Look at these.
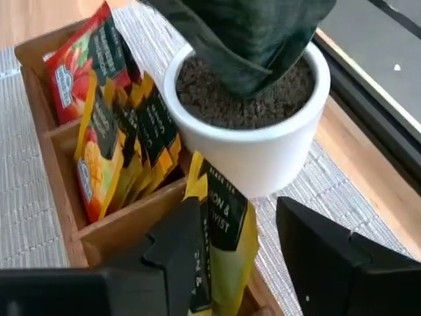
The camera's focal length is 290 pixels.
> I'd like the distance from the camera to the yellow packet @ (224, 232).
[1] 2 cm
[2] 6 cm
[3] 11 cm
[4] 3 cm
[3]
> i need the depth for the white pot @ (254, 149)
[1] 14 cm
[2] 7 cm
[1]
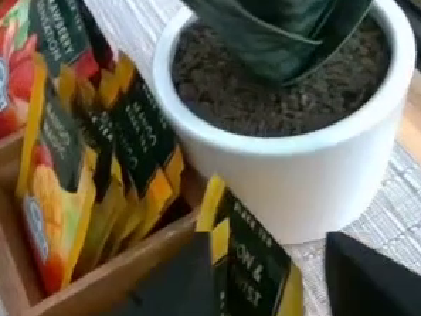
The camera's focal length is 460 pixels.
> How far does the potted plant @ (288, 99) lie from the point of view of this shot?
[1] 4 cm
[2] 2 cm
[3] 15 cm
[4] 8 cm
[3]
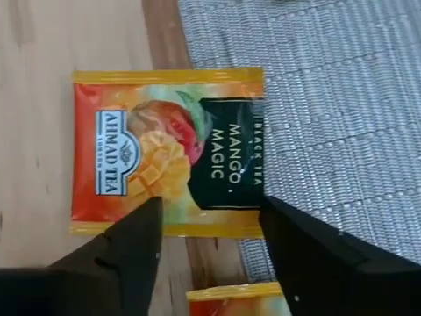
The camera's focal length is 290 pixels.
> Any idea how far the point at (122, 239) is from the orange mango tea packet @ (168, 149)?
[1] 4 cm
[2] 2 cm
[1]
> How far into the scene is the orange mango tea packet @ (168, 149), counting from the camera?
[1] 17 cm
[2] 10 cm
[2]
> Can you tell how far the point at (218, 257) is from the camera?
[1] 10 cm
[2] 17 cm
[1]
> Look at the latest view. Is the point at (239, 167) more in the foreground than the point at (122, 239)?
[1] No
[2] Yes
[1]
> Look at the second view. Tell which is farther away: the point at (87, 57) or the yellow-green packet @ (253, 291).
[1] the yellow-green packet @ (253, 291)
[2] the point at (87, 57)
[2]
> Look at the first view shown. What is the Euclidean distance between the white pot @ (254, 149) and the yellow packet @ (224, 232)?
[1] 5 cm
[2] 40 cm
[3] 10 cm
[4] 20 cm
[1]
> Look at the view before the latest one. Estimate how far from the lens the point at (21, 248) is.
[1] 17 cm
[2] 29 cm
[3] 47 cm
[1]
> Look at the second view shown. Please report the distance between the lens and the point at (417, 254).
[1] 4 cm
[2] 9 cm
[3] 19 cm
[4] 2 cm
[3]
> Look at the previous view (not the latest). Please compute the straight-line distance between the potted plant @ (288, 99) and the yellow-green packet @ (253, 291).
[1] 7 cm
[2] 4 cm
[1]
